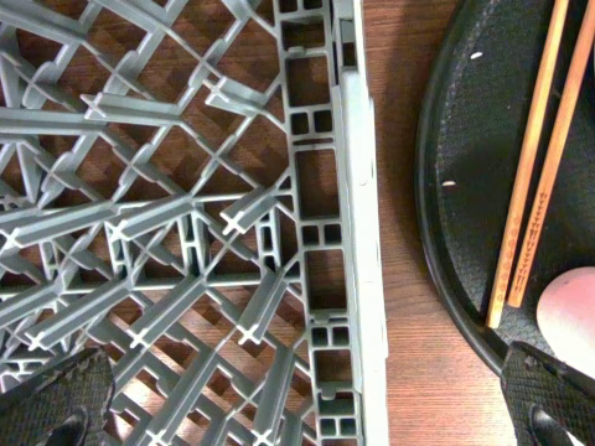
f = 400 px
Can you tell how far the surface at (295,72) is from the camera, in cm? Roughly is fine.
24
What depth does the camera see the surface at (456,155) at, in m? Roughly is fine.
0.24
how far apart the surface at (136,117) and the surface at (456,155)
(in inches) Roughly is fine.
7
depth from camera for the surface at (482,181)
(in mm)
240
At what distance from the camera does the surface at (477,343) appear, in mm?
248
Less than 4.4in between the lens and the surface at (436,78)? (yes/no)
no
